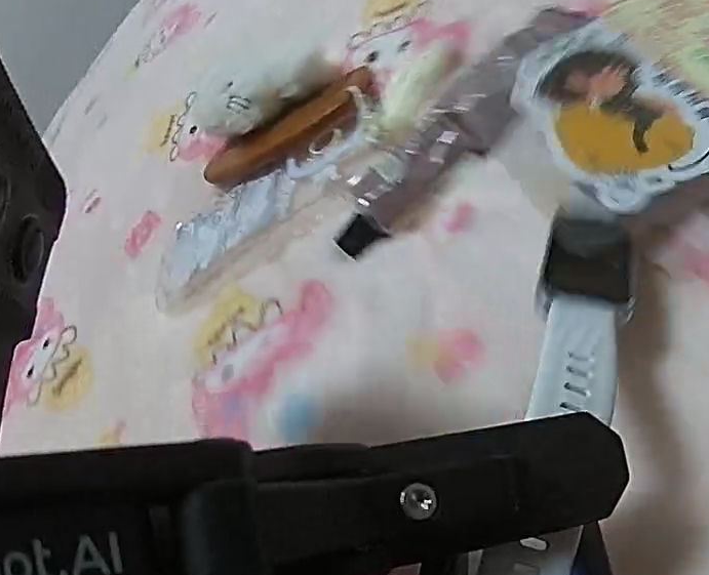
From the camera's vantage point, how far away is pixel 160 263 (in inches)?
13.57

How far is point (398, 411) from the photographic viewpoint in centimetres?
19.4

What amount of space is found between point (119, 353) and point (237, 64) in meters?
0.16

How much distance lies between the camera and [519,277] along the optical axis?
0.627 ft

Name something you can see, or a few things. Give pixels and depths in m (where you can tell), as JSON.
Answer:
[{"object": "brown wrapper", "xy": [465, 124], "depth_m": 0.242}, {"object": "clear packet", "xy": [234, 237]}, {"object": "brown disc", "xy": [289, 132], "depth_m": 0.308}]

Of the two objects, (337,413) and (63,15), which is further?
(63,15)

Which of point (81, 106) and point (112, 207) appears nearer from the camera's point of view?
point (112, 207)

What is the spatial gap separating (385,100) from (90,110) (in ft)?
1.42

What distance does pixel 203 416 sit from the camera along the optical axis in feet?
0.84

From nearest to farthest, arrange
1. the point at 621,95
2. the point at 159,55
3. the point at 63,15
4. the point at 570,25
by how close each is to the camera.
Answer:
the point at 621,95, the point at 570,25, the point at 159,55, the point at 63,15

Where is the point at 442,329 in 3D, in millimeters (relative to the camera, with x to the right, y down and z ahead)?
(28, 13, 200)

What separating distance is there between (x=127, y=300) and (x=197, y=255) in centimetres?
5.7

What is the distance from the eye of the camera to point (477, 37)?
0.26 m

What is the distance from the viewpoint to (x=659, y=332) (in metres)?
0.15

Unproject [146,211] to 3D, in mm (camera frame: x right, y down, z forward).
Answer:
(-132, -49, 383)

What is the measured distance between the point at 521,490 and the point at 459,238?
13.5cm

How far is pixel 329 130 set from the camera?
297mm

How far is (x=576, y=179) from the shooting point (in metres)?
0.19
